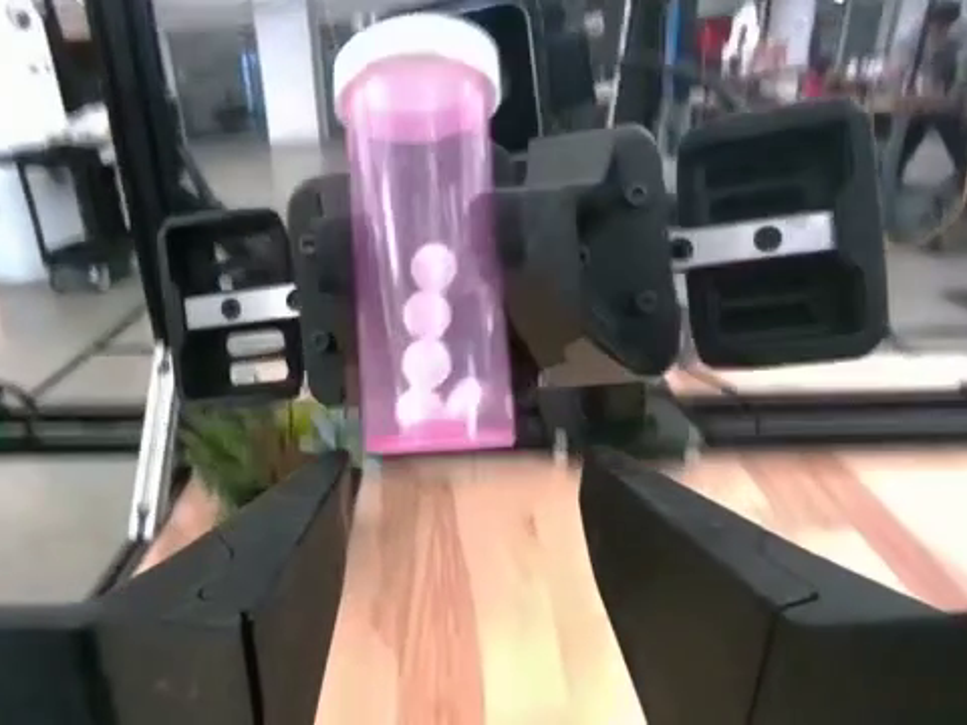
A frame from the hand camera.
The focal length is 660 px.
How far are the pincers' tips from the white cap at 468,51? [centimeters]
7.7 centimeters
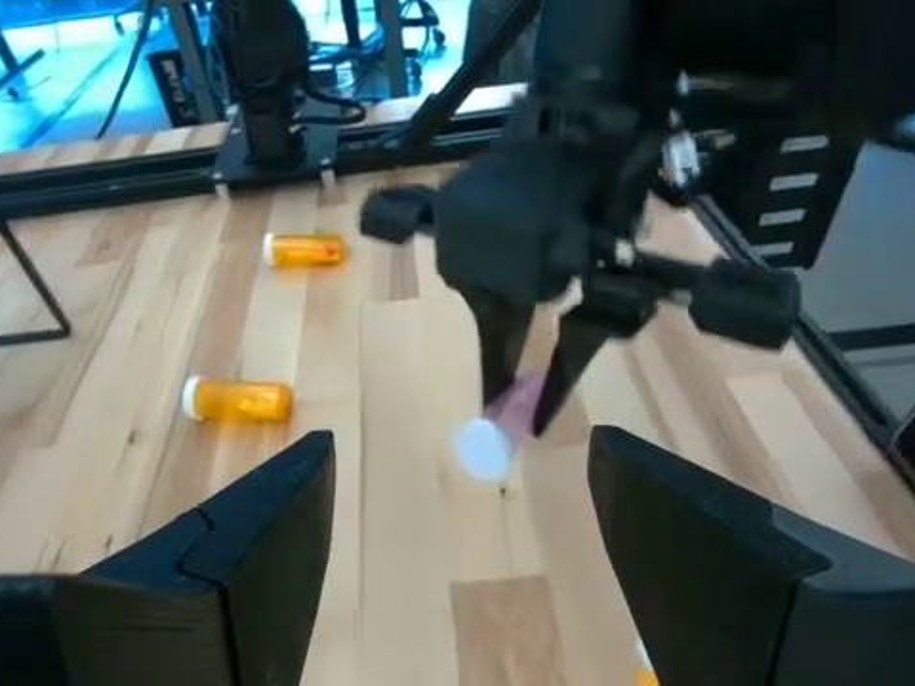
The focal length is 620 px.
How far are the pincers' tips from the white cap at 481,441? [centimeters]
18.4 centimeters
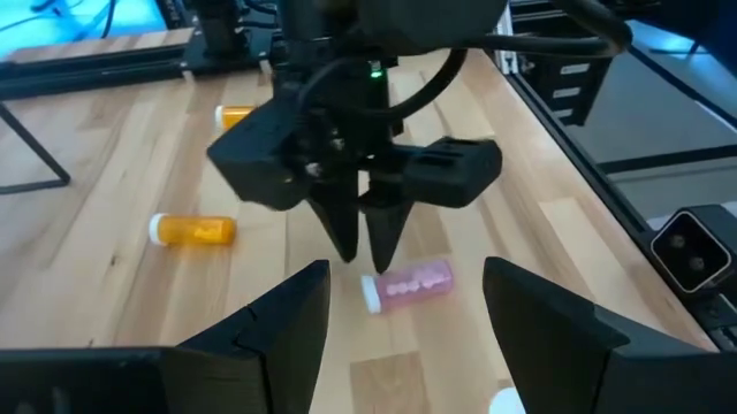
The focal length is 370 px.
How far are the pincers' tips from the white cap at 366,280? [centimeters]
17.5 centimeters
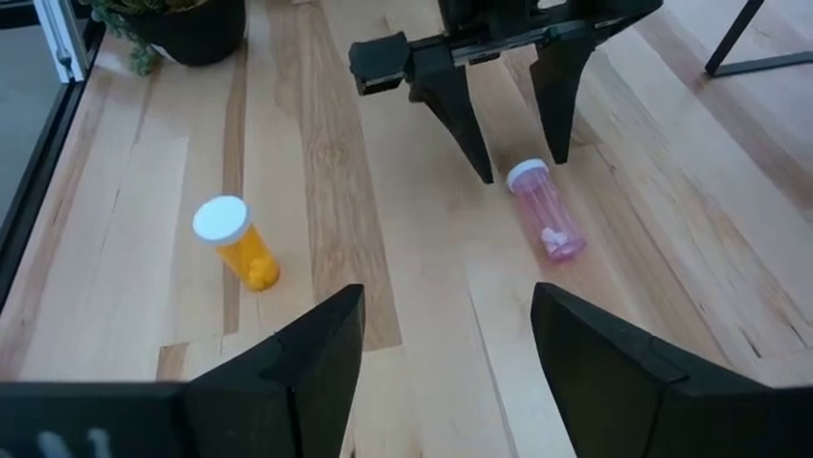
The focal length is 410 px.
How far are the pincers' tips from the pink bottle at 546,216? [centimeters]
17.5 centimeters
